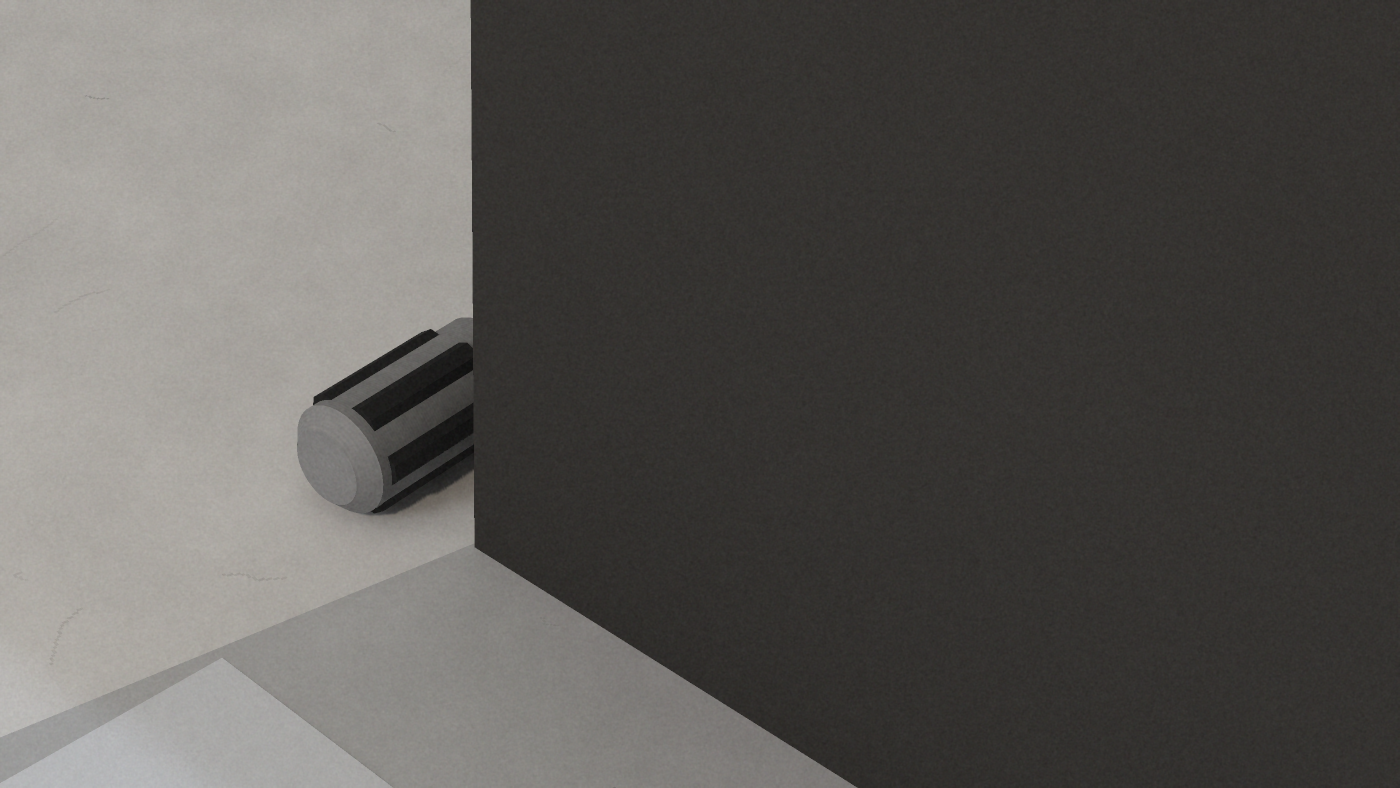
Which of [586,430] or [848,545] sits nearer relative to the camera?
[848,545]

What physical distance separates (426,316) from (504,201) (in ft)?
0.340

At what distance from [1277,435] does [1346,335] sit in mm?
19

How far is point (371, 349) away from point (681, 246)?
0.128 m

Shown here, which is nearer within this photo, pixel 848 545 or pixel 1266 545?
pixel 1266 545

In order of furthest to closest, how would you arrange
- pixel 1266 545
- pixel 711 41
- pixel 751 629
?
1. pixel 751 629
2. pixel 711 41
3. pixel 1266 545

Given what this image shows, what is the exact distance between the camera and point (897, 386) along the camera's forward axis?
401 millimetres

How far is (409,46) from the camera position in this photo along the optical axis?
2.040 feet

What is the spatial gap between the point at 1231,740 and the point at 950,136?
0.085 meters

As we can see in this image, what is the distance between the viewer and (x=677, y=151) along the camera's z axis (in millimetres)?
411

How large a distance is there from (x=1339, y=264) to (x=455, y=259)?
24.6 cm

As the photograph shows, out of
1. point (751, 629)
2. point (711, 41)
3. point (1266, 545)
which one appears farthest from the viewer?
point (751, 629)

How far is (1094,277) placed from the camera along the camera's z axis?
369 mm

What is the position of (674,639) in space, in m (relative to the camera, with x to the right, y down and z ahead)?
(-0.004, 0.037, 0.459)

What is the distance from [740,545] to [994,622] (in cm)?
4.6

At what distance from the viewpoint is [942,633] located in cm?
41.6

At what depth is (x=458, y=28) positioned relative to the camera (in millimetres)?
629

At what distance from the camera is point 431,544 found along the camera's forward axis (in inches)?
19.29

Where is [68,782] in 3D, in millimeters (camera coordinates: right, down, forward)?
(-91, 56, 438)

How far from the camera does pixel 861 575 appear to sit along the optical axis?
42.3cm

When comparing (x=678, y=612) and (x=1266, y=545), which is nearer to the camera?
(x=1266, y=545)

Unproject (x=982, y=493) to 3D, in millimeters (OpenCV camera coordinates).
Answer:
(37, 13, 398)

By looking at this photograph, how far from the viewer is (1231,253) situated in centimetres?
35.2
